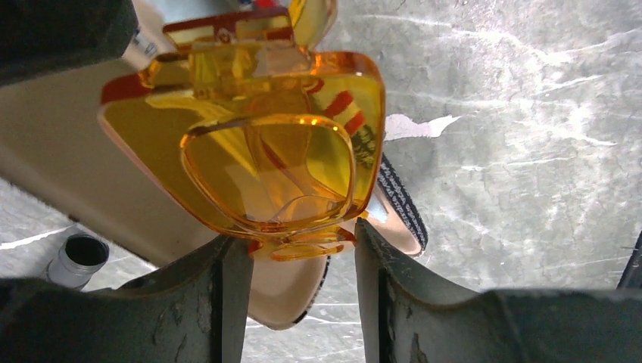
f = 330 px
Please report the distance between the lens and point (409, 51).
About 130 mm.
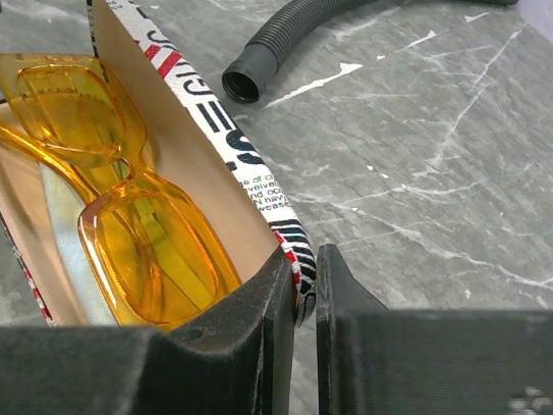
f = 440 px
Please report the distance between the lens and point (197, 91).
About 148 mm.
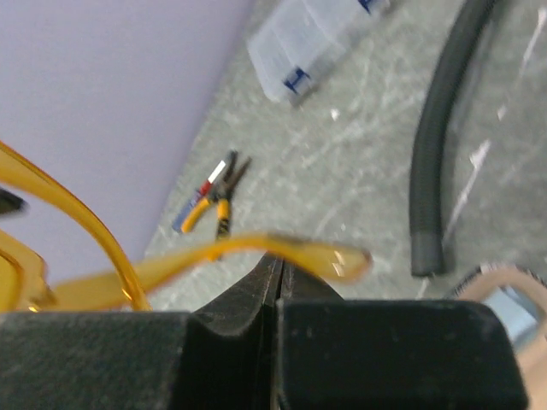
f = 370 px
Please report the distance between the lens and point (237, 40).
About 694 mm.
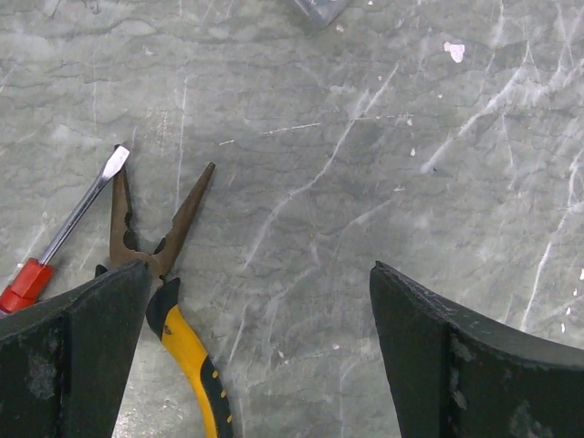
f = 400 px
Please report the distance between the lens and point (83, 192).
About 180 mm.
